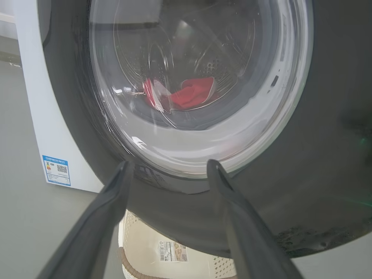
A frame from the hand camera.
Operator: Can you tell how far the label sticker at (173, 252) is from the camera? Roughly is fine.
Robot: The label sticker at (173, 252) sits about 51 cm away.
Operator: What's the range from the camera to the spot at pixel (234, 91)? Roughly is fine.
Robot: It's about 41 cm away.
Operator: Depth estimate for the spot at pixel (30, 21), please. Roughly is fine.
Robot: That's 27 cm.
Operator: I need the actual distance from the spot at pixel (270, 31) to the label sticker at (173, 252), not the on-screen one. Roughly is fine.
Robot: Roughly 55 cm.
